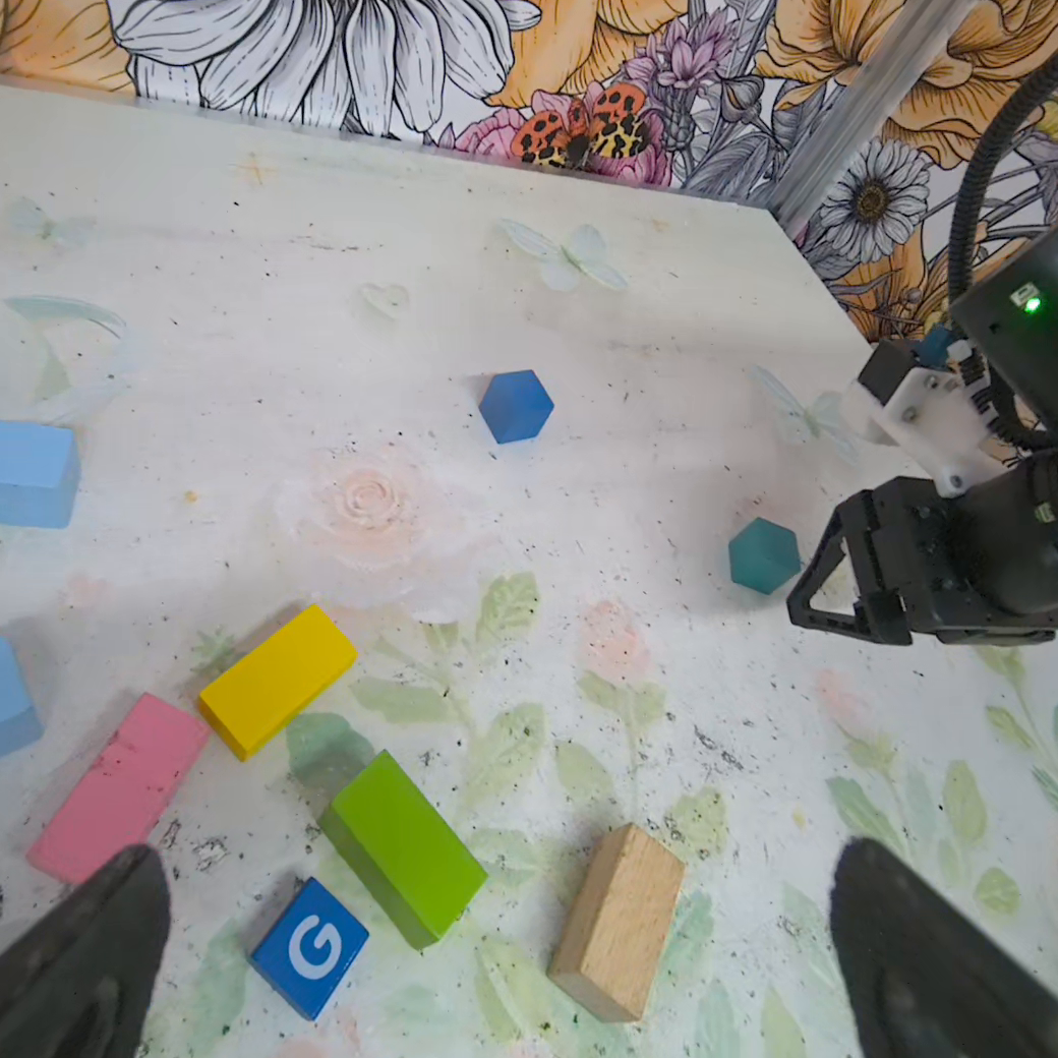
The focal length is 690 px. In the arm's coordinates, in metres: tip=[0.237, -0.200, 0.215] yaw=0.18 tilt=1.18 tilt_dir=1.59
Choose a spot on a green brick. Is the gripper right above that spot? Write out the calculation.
Green brick: at (403, 849)
Where the gripper would land: (287, 1016)
Error right in the picture ≈ 0.030 m
Error up in the picture ≈ 0.046 m
Picture right, in the arm's axes = (cos(yaw), sin(yaw)) = (cos(0.18), sin(0.18)) = (0.984, 0.179)
Picture up, in the arm's axes = (-sin(yaw), cos(yaw)) = (-0.179, 0.984)
Move = error right × picture right + error up × picture up = 0.030 × (0.984, 0.179) + 0.046 × (-0.179, 0.984) = (0.021, 0.051) m
Target = tip + move = (0.237, -0.200) + (0.021, 0.051) = (0.258, -0.149) m
Distance to move = √(0.021² + 0.051²) = 0.055 m
Lined up (within 0.02 m)? 0.055 ≥ 0.02, so no
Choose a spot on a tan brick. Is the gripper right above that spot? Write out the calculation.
Tan brick: at (613, 923)
Where the gripper would land: (287, 1016)
Error right in the picture ≈ 0.117 m
Error up in the picture ≈ 0.029 m
Picture right, in the arm's axes = (cos(yaw), sin(yaw)) = (cos(0.18), sin(0.18)) = (0.984, 0.179)
Picture up, in the arm's axes = (-sin(yaw), cos(yaw)) = (-0.179, 0.984)
Move = error right × picture right + error up × picture up = 0.117 × (0.984, 0.179) + 0.029 × (-0.179, 0.984) = (0.110, 0.049) m
Target = tip + move = (0.237, -0.200) + (0.110, 0.049) = (0.347, -0.151) m
Distance to move = √(0.110² + 0.049²) = 0.120 m
Lined up (within 0.02 m)? 0.120 ≥ 0.02, so no
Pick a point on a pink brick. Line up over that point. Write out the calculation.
Pink brick: at (118, 790)
Where the gripper would land: (287, 1016)
Error right in the picture ≈ -0.072 m
Error up in the picture ≈ 0.060 m
Picture right, in the arm's axes = (cos(yaw), sin(yaw)) = (cos(0.18), sin(0.18)) = (0.984, 0.179)
Picture up, in the arm's axes = (-sin(yaw), cos(yaw)) = (-0.179, 0.984)
Move = error right × picture right + error up × picture up = -0.072 × (0.984, 0.179) + 0.060 × (-0.179, 0.984) = (-0.082, 0.046) m
Target = tip + move = (0.237, -0.200) + (-0.082, 0.046) = (0.155, -0.154) m
Distance to move = √((-0.082)² + 0.046²) = 0.094 m
Lined up before moving (within 0.02 m)? 0.094 ≥ 0.02, so no
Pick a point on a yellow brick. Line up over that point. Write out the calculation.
Yellow brick: at (276, 679)
Where the gripper would land: (287, 1016)
Error right in the picture ≈ -0.027 m
Error up in the picture ≈ 0.107 m
Picture right, in the arm's axes = (cos(yaw), sin(yaw)) = (cos(0.18), sin(0.18)) = (0.984, 0.179)
Picture up, in the arm's axes = (-sin(yaw), cos(yaw)) = (-0.179, 0.984)
Move = error right × picture right + error up × picture up = -0.027 × (0.984, 0.179) + 0.107 × (-0.179, 0.984) = (-0.046, 0.100) m
Target = tip + move = (0.237, -0.200) + (-0.046, 0.100) = (0.191, -0.100) m
Distance to move = √((-0.046)² + 0.100²) = 0.110 m
Lined up before moving (within 0.02 m)? 0.110 ≥ 0.02, so no
